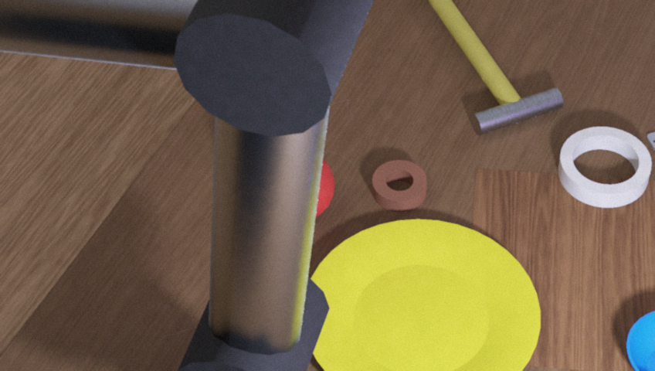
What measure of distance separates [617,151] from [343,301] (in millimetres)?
390

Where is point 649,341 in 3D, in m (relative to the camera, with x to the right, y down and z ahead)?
(0.336, 0.162, 1.429)

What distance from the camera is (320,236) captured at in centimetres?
154.7

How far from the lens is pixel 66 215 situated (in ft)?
8.584

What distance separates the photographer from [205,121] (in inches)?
65.65

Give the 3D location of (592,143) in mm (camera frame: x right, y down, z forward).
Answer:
(311, -49, 1611)

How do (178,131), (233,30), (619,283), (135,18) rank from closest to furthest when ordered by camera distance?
(233,30) < (135,18) < (619,283) < (178,131)

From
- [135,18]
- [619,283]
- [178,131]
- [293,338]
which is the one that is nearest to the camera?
[135,18]

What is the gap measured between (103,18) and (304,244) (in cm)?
26.0

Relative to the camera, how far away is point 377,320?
1.464 metres

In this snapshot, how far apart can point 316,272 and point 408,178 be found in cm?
17.7

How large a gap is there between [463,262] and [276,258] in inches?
18.60

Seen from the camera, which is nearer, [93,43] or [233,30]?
[233,30]

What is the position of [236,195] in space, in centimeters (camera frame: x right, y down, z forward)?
(-6.8, 0.8, 102.0)

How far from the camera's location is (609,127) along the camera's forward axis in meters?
1.610

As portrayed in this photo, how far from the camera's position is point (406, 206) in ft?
5.122

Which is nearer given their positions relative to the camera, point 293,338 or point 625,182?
point 293,338

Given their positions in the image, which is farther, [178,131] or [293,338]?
[178,131]

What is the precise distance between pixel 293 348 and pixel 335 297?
27.4 centimetres

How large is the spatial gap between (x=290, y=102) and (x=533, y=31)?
36.15 inches

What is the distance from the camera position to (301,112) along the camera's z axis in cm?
90.1

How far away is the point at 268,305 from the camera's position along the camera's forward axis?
112.5cm

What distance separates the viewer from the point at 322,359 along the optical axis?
1418 mm
